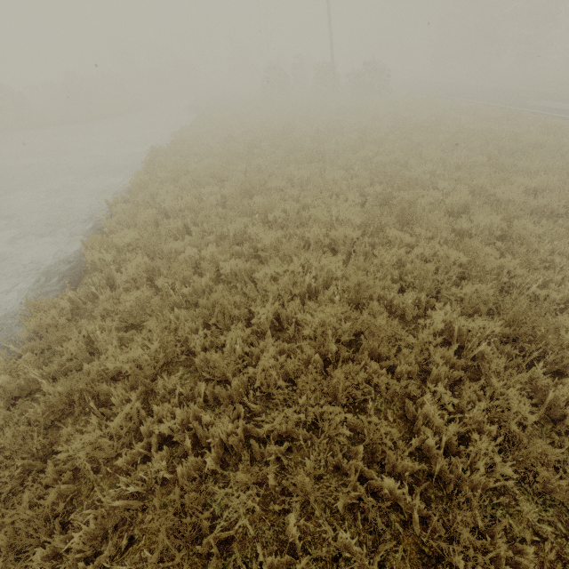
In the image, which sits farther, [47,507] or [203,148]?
[203,148]

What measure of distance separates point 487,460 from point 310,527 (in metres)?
1.81

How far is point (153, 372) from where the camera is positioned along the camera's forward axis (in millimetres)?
4031

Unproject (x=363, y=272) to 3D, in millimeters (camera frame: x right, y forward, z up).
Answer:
(1442, 5215, 220)

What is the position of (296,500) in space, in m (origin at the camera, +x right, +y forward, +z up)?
(0.11, 2.59, -1.96)

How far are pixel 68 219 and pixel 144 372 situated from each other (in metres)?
7.42

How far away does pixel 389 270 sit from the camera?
5.18 meters

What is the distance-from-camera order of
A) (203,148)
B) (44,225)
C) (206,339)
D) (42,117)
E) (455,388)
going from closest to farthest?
(455,388)
(206,339)
(44,225)
(203,148)
(42,117)

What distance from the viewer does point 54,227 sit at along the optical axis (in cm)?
822

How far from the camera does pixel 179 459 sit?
3.13 meters

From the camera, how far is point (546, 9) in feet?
89.7

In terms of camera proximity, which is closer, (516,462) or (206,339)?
(516,462)

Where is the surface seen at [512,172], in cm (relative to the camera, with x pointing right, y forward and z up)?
(691, 862, 341)

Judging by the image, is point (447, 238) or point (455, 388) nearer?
point (455, 388)

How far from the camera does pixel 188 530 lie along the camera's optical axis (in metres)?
2.41

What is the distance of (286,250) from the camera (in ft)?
18.0

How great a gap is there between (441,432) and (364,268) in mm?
3030

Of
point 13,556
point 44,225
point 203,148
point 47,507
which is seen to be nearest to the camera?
point 13,556

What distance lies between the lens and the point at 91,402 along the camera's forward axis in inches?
132

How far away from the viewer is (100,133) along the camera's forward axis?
19438mm

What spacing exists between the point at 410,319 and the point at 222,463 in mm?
3334
